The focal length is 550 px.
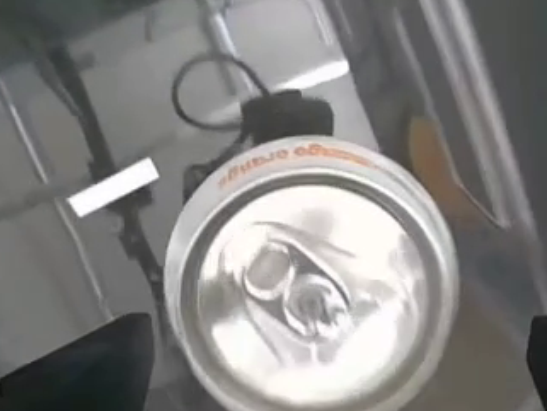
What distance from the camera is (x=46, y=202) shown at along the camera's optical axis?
22.9cm

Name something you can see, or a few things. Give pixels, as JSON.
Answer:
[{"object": "orange soda can", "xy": [309, 301]}]

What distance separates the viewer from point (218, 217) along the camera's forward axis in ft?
0.47

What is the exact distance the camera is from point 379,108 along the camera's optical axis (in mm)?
219

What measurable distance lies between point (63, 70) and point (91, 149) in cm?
3.2

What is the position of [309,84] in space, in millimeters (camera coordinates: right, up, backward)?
(14, 47, -219)

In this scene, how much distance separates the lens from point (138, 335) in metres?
0.10

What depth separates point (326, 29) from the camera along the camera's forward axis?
21.6cm

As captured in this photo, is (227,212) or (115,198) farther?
(115,198)

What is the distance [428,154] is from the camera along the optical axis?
8.68 inches

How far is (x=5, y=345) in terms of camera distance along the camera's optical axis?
0.783 ft

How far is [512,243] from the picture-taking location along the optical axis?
8.83 inches

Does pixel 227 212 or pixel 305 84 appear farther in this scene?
pixel 305 84

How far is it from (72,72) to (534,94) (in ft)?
0.59

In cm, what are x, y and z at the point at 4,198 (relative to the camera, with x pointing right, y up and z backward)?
(-11.0, 0.3, -23.0)

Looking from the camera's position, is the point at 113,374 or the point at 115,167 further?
the point at 115,167

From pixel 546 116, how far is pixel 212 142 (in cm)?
13.2

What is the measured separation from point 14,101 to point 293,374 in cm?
15.8
